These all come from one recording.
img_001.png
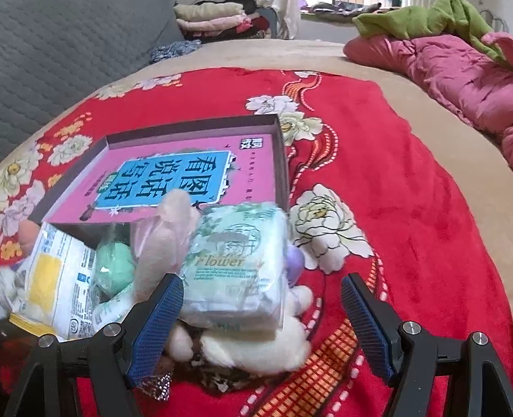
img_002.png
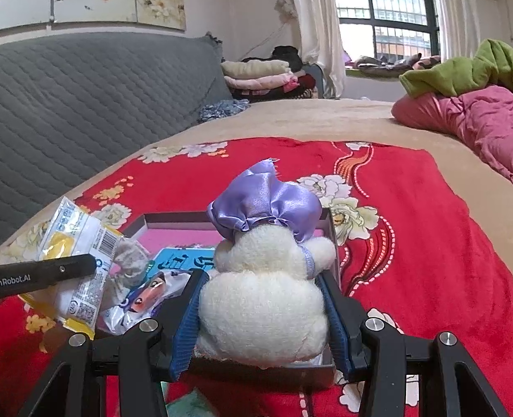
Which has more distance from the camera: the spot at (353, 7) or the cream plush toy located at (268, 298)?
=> The spot at (353, 7)
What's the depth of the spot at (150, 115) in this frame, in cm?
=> 102.1 cm
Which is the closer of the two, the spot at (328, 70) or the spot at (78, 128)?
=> The spot at (78, 128)
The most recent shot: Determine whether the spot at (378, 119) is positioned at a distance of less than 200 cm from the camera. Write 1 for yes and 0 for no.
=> 1
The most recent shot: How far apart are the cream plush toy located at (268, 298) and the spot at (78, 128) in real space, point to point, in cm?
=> 88.9 cm
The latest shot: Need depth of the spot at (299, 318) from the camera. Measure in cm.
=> 8.8 cm
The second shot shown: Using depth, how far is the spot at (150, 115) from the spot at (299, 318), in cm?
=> 115.0 cm
